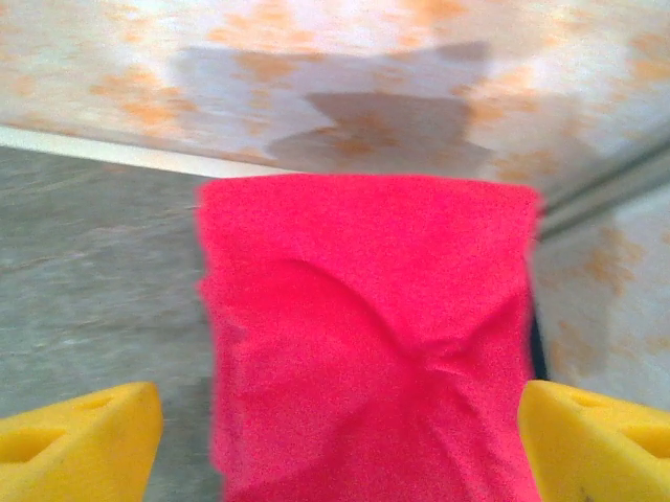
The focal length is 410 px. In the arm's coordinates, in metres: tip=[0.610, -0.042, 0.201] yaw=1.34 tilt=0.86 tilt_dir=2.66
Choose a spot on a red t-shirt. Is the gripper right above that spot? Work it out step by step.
Red t-shirt: pixel (366, 303)
Spot straight below the gripper: (280, 404)
Offset right in the picture: about 0.038 m
Offset up in the picture: about 0.045 m
Picture right, in the arm's axes = (cos(yaw), sin(yaw)) = (cos(1.34), sin(1.34)) = (0.229, 0.973)
Picture up, in the arm's axes = (-sin(yaw), cos(yaw)) = (-0.973, 0.229)
Move = offset right * picture right + offset up * picture up = 0.038 * (0.229, 0.973) + 0.045 * (-0.973, 0.229) = (-0.035, 0.047) m
New position = tip + move = (0.610, -0.042) + (-0.035, 0.047) = (0.575, 0.005) m
Length of the move = sqrt((-0.035)^2 + 0.047^2) = 0.059 m
Lined up (within 0.02 m)? 0.059 >= 0.02, so no
